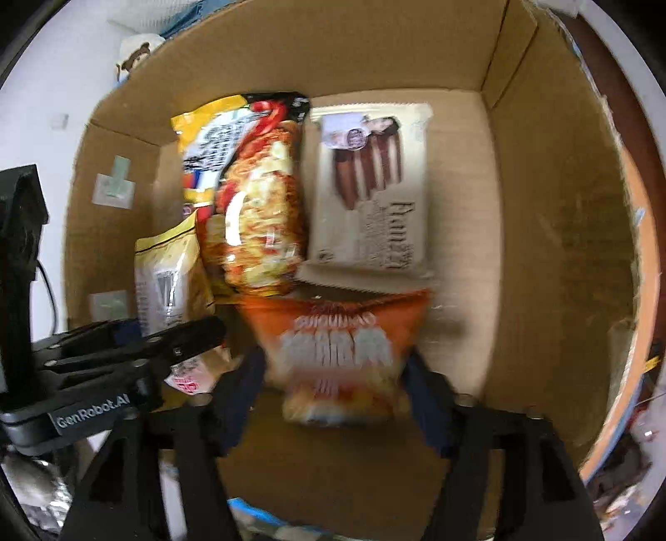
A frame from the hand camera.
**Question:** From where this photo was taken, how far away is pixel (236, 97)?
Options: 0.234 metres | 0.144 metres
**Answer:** 0.144 metres

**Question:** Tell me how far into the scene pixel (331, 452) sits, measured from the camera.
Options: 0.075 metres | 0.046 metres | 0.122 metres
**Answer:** 0.122 metres

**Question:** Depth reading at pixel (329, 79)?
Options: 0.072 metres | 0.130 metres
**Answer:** 0.130 metres

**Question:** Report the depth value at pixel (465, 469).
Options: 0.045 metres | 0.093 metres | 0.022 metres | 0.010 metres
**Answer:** 0.045 metres

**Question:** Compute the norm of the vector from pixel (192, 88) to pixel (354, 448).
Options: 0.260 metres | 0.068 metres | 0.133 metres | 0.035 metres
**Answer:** 0.260 metres

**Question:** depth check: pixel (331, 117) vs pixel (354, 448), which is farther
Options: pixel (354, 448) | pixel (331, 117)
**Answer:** pixel (331, 117)

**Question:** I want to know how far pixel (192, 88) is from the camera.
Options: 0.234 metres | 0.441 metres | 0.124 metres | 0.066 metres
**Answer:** 0.124 metres

